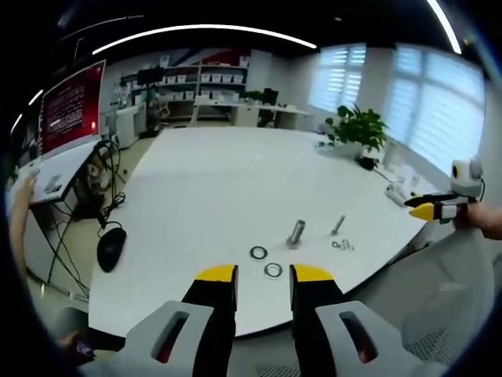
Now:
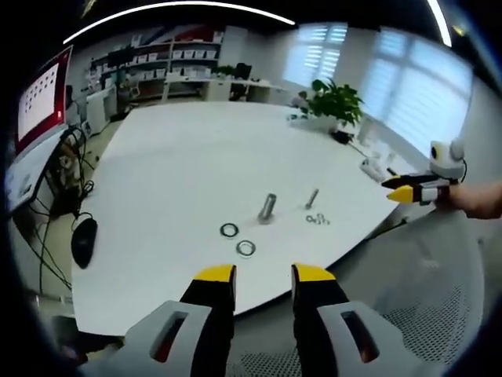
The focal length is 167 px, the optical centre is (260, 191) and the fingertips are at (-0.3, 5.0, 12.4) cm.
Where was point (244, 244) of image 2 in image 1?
[272, 266]
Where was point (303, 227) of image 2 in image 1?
[328, 252]
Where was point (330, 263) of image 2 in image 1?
[352, 287]
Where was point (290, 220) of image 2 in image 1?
[317, 245]
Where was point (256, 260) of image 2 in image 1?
[283, 281]
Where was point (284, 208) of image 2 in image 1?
[311, 234]
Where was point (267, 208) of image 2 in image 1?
[296, 234]
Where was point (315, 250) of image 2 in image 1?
[339, 275]
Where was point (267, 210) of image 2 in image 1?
[296, 236]
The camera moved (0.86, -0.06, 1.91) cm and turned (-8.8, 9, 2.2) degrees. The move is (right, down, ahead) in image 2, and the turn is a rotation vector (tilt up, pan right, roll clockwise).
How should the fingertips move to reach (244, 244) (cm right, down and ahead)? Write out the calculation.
Match in image 1: (272, 266)
Lens distortion: small
Without the rotation = (272, 266) rotated by (8.8, -9, -2.2) degrees = (248, 237)
Disparity in y = 237 - 244 = -7 px, too small to triangulate
Estimated depth ≈ 29.6 cm
Right of the camera ≈ -3.0 cm
Down from the camera ≈ 9.8 cm
Offset = (right, down, depth) - fingertips = (-3.0, 9.8, 29.6) - (-0.3, 5.0, 12.4) = (-2.7, 4.8, 17.2) cm
Between the fingers? no
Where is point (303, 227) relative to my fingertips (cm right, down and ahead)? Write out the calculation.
Match in image 1: (328, 252)
Lens distortion: too large to triangulate
Estimated depth ≈ 35.5 cm
Right of the camera ≈ 9.4 cm
Down from the camera ≈ 8.0 cm
Offset = (right, down, depth) - fingertips = (9.4, 8.0, 35.5) - (-0.3, 5.0, 12.4) = (9.7, 3.0, 23.1) cm
Between the fingers? no
